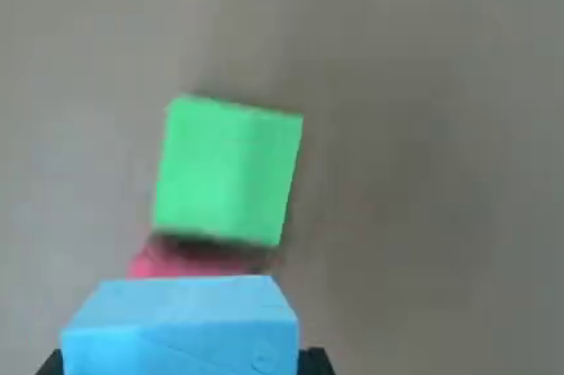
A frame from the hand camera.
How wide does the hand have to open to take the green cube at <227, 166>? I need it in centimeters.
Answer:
6
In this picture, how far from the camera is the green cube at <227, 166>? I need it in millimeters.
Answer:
235
